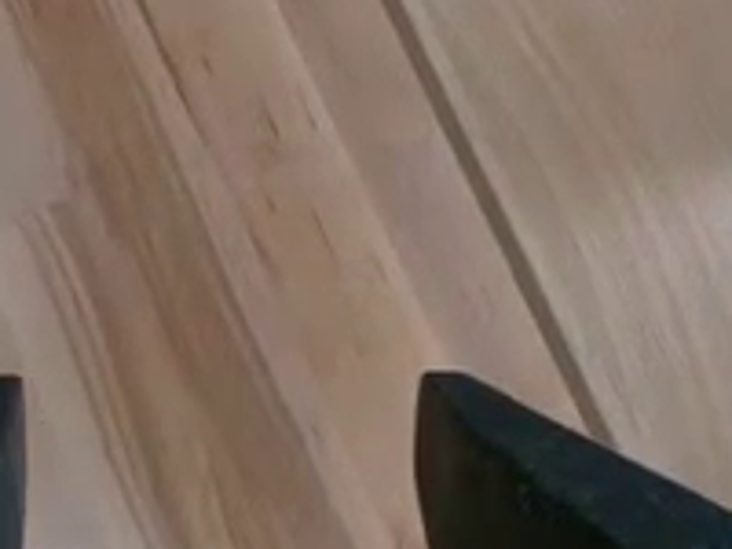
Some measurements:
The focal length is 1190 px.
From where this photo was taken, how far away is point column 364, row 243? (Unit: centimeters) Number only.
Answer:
43.1
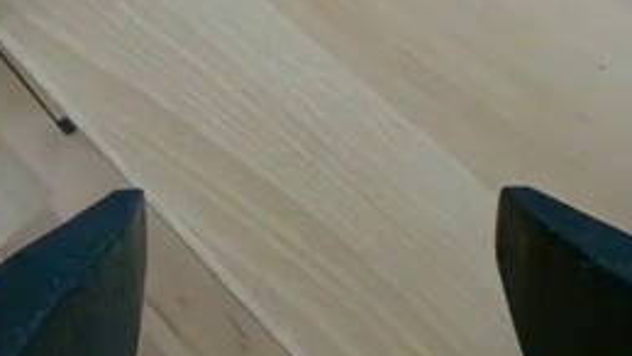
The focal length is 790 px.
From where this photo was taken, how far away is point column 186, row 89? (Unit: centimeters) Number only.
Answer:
30.2
